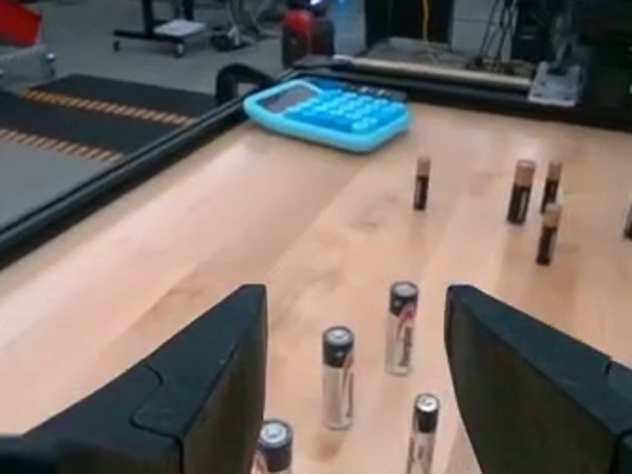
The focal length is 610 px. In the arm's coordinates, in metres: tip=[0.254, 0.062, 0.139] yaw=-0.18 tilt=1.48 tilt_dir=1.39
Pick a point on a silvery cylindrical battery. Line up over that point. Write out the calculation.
Silvery cylindrical battery: at (339, 337)
Going straight down, the gripper lands: below the picture
Error right in the picture ~ 0.001 m
Error up in the picture ~ 0.126 m
Picture right, in the arm's axes = (cos(yaw), sin(yaw)) = (cos(-0.18), sin(-0.18)) = (0.984, -0.179)
Picture up, in the arm's axes = (-sin(yaw), cos(yaw)) = (0.179, 0.984)
Move = error right * picture right + error up * picture up = 0.001 * (0.984, -0.179) + 0.126 * (0.179, 0.984) = (0.024, 0.124) m
New position = tip + move = (0.254, 0.062) + (0.024, 0.124) = (0.278, 0.186) m
Distance to move = sqrt(0.024**2 + 0.124**2) = 0.126 m
Lined up before moving (within 0.02 m)? 0.126 >= 0.02, so no
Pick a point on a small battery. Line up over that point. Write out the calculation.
Small battery: at (403, 298)
Going straight down, the gripper lands: below the picture
Error right in the picture ~ 0.035 m
Error up in the picture ~ 0.161 m
Picture right, in the arm's axes = (cos(yaw), sin(yaw)) = (cos(-0.18), sin(-0.18)) = (0.984, -0.179)
Picture up, in the arm's axes = (-sin(yaw), cos(yaw)) = (0.179, 0.984)
Move = error right * picture right + error up * picture up = 0.035 * (0.984, -0.179) + 0.161 * (0.179, 0.984) = (0.063, 0.152) m
New position = tip + move = (0.254, 0.062) + (0.063, 0.152) = (0.317, 0.214) m
Distance to move = sqrt(0.063**2 + 0.152**2) = 0.165 m
Lined up before moving (within 0.02 m)? 0.165 >= 0.02, so no
